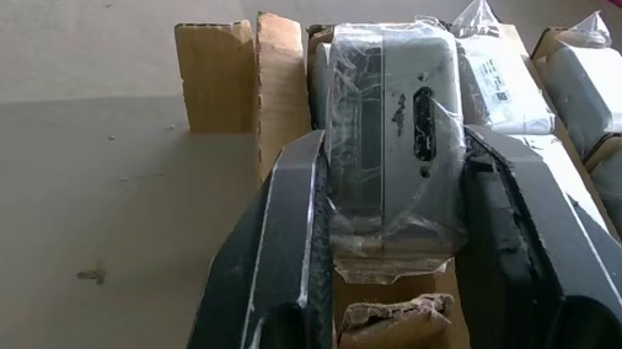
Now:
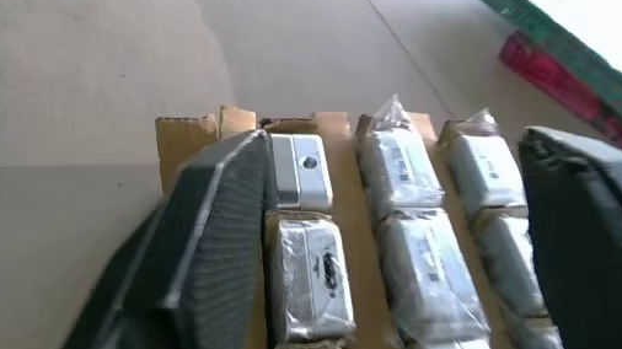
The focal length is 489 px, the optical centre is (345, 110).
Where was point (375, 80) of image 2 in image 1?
[418, 0]
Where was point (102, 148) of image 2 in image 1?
[88, 95]
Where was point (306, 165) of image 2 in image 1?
moved
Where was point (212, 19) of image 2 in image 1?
out of view
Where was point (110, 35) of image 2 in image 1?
out of view
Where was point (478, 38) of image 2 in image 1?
out of view
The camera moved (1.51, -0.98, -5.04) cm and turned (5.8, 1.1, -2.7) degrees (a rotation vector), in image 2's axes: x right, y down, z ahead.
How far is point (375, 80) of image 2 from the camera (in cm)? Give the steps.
In image 1: (418, 0)
Lens distortion: small
With the camera's turn undone = (418, 0) rotated by (-5.8, -1.1, 2.7) degrees = (411, 54)
Parallax in x = 411 - 375 = 36 px
Pixels from centre = 411 - 345 = 66 px
Depth = (focal length × move right - pixels from centre × move ahead) / parallax = (489 × 1.51 - 66 × (-5.04)) / 36 = (738.39 - (-332.64)) / 36 = 1071.03 / 36 = 29.8 cm
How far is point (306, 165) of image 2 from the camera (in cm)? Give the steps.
In image 1: it moved, so can't triangulate
Depth ≈ 17.8 cm
